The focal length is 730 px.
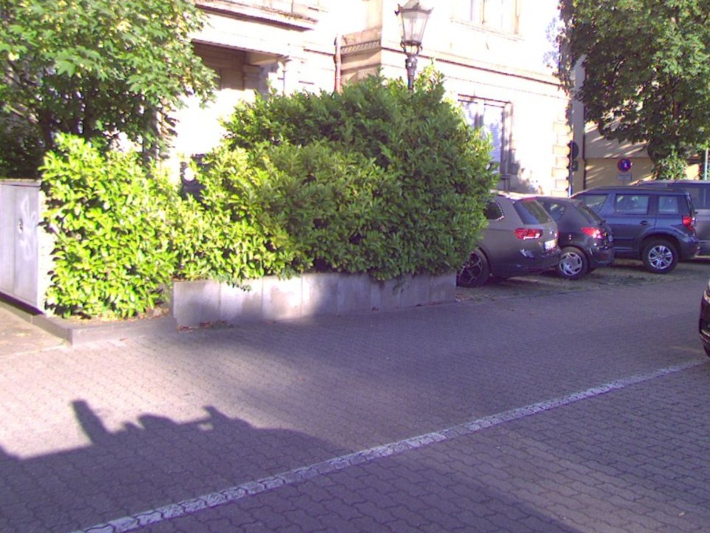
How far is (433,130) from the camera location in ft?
28.3

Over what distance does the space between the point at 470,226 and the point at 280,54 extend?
6.84 metres

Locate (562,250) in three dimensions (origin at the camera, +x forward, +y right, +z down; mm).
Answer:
(11563, 3249, -243)

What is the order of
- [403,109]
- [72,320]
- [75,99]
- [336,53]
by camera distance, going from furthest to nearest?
[336,53] → [403,109] → [75,99] → [72,320]

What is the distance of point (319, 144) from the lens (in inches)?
311

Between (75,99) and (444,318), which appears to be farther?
(444,318)

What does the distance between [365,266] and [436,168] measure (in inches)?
57.9

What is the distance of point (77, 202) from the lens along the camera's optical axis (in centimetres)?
689

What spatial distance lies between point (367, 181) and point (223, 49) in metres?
8.41

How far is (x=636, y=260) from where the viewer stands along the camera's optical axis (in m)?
16.3

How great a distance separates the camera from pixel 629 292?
11.1 meters

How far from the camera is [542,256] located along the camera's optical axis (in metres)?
11.0

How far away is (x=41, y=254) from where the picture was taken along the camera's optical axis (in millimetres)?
6761

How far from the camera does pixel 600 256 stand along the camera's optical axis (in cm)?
1276

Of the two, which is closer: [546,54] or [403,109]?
[403,109]

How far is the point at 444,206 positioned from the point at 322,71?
30.2ft

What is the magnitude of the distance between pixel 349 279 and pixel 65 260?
10.3 ft

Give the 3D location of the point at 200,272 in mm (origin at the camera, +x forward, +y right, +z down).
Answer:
(7290, -1536, 55)

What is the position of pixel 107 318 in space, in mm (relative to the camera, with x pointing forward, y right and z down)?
(6682, -2248, 451)

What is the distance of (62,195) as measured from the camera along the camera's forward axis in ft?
21.3

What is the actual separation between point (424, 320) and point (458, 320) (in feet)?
1.26

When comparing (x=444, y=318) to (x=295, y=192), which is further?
(x=444, y=318)

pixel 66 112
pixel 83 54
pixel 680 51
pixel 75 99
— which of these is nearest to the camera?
pixel 83 54
